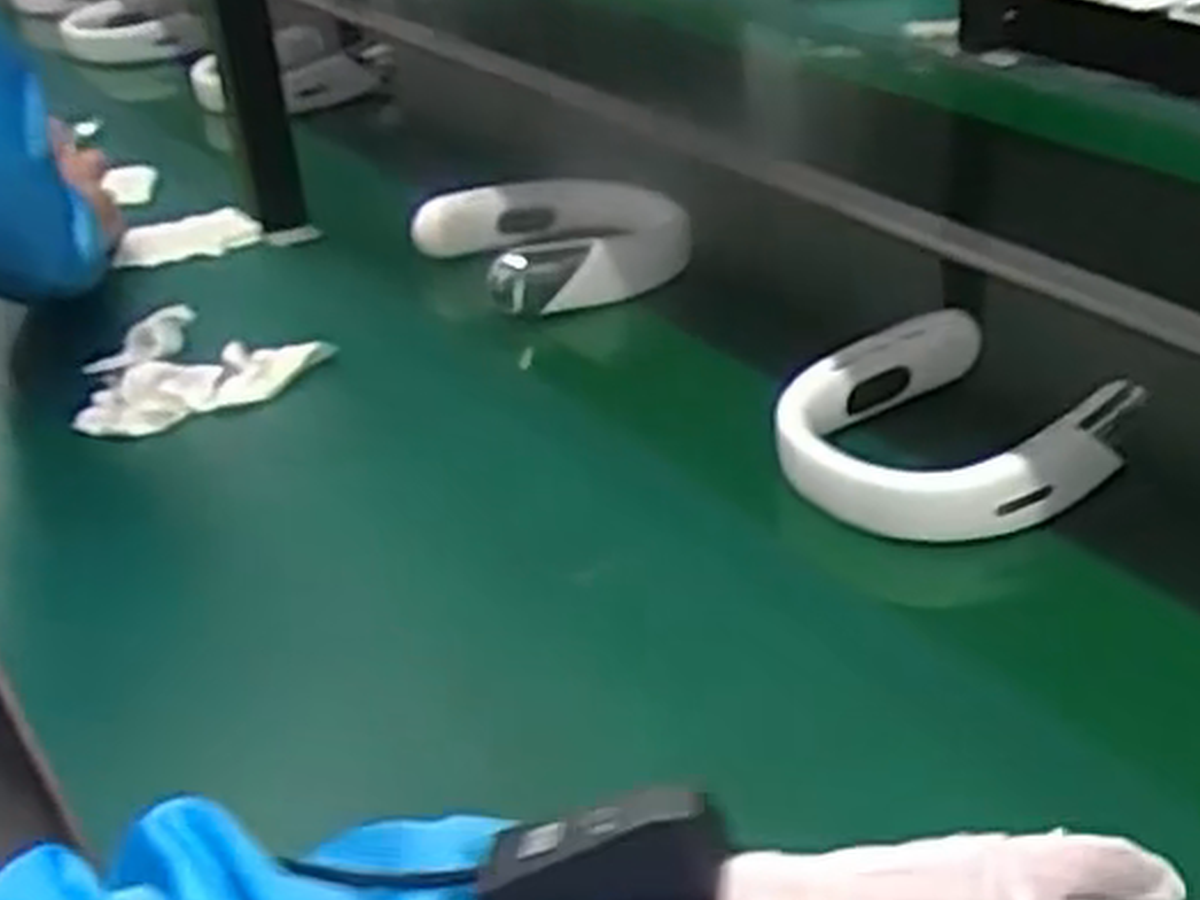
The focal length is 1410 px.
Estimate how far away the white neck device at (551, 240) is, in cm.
118.9
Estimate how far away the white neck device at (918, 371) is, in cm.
87.7
